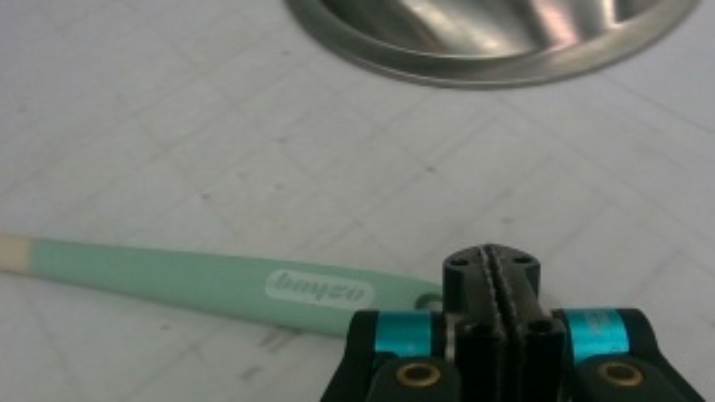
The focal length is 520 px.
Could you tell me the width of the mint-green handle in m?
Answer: 0.014m
